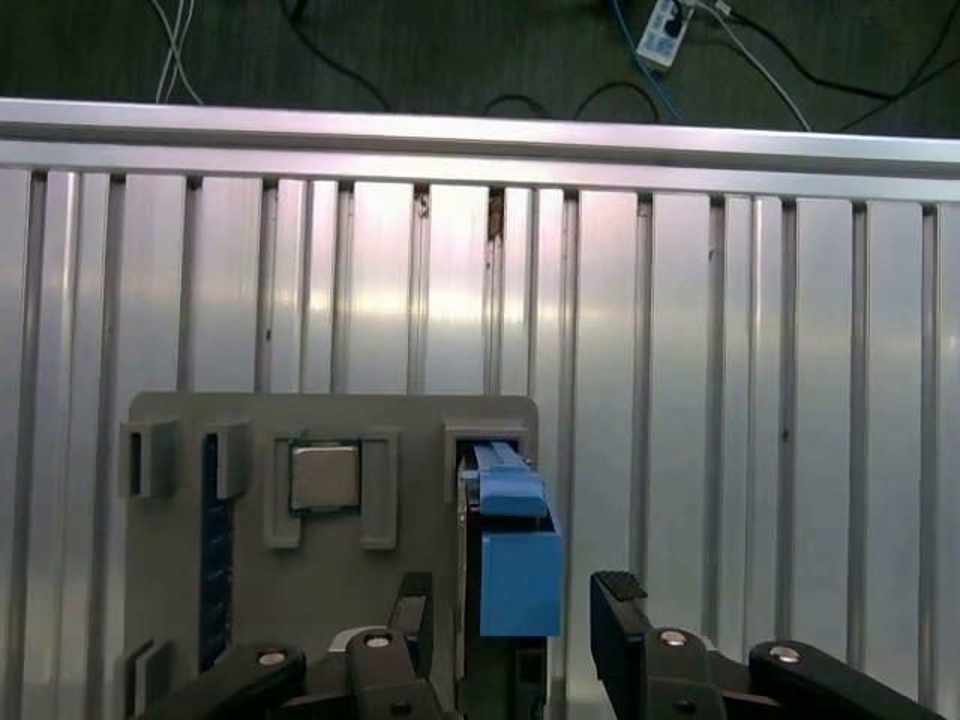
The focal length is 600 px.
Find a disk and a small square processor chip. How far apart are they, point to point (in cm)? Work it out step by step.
Disk: pixel (518, 560), depth ≈ 15.2 cm
Small square processor chip: pixel (326, 474), depth ≈ 29.2 cm
Difference in the image plane ≈ 8.4 cm
Depth difference = 29.2 - 15.2 = 14.0 cm
Straight-line distance = √(difference in the image plane² + depth difference²) = √(8.4² + 14.0²) = 16.3 cm
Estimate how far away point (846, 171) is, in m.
0.329
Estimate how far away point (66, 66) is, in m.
1.154
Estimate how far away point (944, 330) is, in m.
0.323
